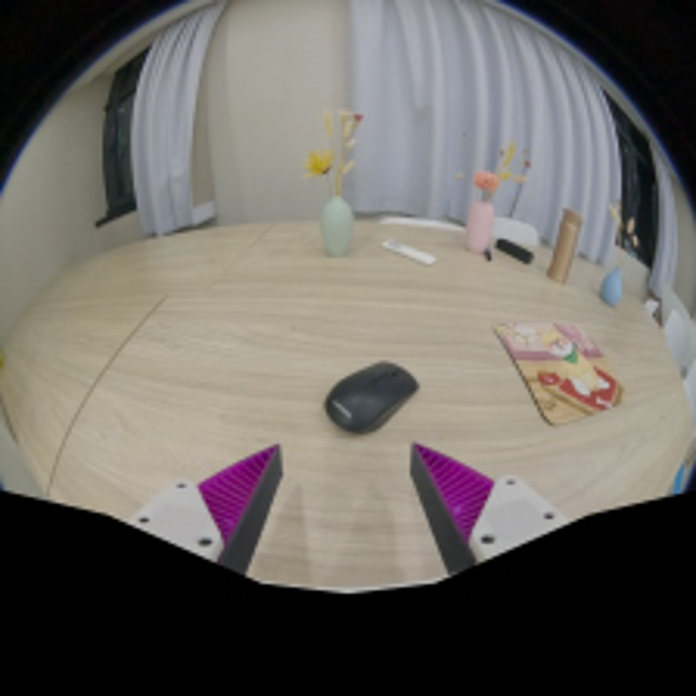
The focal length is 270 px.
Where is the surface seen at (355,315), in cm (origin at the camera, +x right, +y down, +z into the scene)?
(1.1, -4.9, 41.6)

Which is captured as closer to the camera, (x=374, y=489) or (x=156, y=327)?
(x=374, y=489)

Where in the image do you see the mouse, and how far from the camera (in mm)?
[371, 396], 264 mm

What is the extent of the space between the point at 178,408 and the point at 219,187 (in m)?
1.265

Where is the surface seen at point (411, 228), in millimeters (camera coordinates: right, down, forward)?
(199, -374, 786)

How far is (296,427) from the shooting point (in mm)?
267

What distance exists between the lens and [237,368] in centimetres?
32.7

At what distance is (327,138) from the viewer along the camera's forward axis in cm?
93.6

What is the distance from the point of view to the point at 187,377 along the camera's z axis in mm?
311

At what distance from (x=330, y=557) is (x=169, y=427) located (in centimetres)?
22.3

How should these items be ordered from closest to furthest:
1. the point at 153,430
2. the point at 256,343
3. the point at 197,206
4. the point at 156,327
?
the point at 153,430 → the point at 256,343 → the point at 156,327 → the point at 197,206

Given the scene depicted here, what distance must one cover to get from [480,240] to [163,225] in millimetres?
1354

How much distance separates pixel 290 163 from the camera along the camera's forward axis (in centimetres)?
101.6

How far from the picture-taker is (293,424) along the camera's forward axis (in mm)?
269

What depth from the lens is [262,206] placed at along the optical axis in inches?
45.64

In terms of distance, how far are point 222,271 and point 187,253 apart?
24.8 centimetres

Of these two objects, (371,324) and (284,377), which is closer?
(284,377)

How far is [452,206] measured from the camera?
1.093 m
